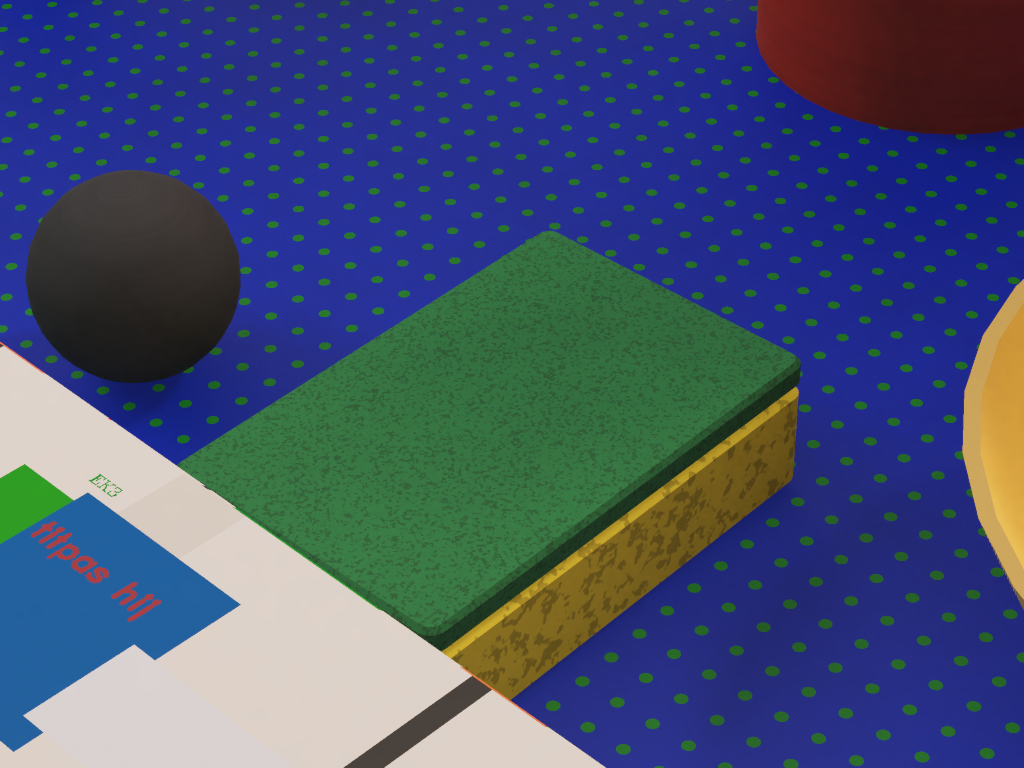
From where the picture was taken, the surface at <612, 645> is about 468 mm away.
Comparing the sponge near <520, 455> with the surface at <331, 347>, the nearer to the camera is the sponge near <520, 455>.
The distance between the lens and the surface at <746, 749> is 448 mm.
